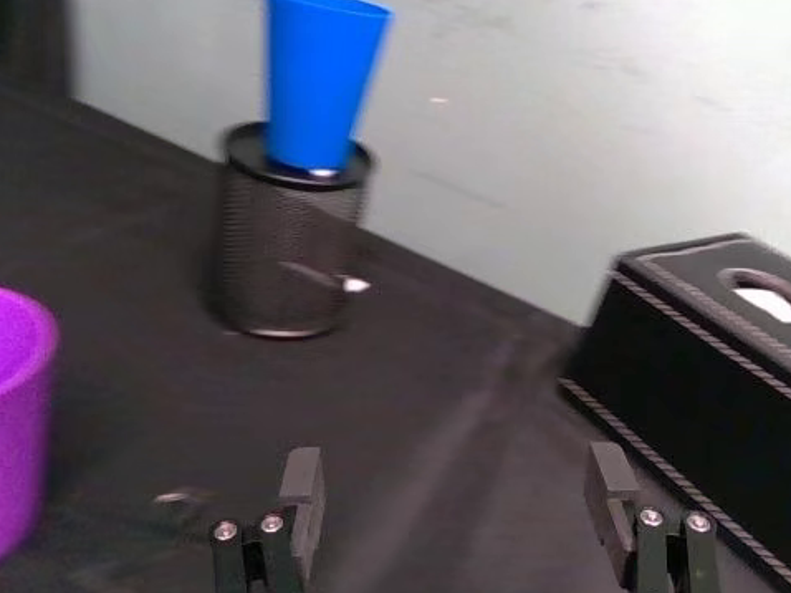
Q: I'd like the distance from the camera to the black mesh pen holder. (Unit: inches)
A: 13.1 inches
